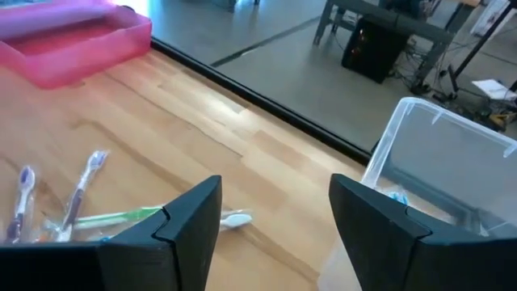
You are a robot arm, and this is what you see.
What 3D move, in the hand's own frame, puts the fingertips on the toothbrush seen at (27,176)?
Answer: 0.289 m left, 0.093 m down, 0.185 m forward
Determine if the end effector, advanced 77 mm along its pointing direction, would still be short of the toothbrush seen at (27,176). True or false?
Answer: True
